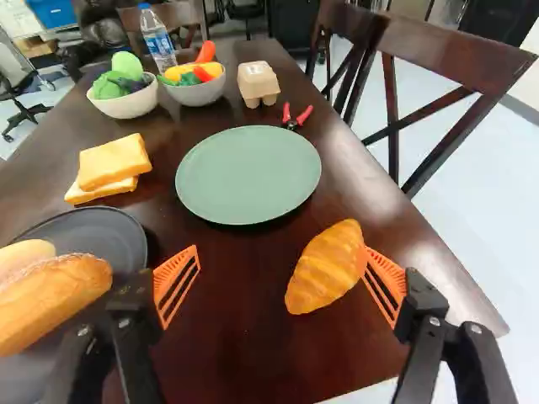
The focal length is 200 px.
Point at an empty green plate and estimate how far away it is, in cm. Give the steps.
Pixel: (248, 178)
Opposite edges: (176, 189), (320, 161)
Apparent size = √((320 - 176)² + (189 - 161)²) = 147 px
Physical size ≈ 24.9 cm
Distance = focal length × physical size / apparent size = 200 × 24.9 / 147 = 33.9 cm
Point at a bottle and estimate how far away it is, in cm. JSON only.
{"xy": [158, 40], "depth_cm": 51.1}
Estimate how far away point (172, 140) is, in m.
0.45
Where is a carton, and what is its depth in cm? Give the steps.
Pixel: (257, 82)
Opposite edges: (238, 87), (277, 80)
Apparent size = √((277 - 238)² + (87 - 80)²) = 40 px
Physical size ≈ 9.7 cm
Distance = focal length × physical size / apparent size = 200 × 9.7 / 40 = 48.5 cm
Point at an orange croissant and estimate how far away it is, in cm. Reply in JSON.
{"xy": [324, 268], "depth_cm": 21.4}
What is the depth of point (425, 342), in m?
0.10
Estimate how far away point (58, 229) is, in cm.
29.9
